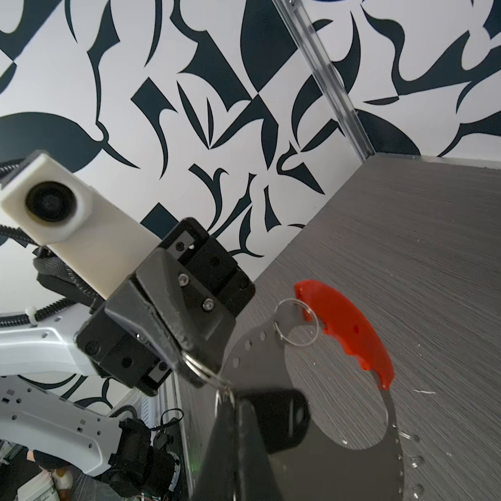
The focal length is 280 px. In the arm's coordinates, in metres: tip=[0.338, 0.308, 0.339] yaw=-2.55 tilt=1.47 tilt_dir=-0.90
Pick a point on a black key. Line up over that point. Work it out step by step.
Black key: at (278, 416)
Going straight down, the gripper lands at: (266, 435)
Offset right in the picture ≈ 0.007 m
Offset up in the picture ≈ 0.004 m
Picture right, in the arm's axes = (cos(yaw), sin(yaw)) = (cos(-2.55), sin(-2.55)) = (-0.830, -0.558)
Picture up, in the arm's axes = (-sin(yaw), cos(yaw)) = (0.558, -0.830)
Move = offset right × picture right + offset up × picture up = 0.007 × (-0.830, -0.558) + 0.004 × (0.558, -0.830) = (-0.004, -0.007) m
Target = tip + move = (0.338, 0.308) + (-0.004, -0.007) = (0.334, 0.301) m
Distance to move = √((-0.004)² + (-0.007)²) = 0.008 m
Lined up already (within 0.02 m)? 0.008 < 0.02, so yes
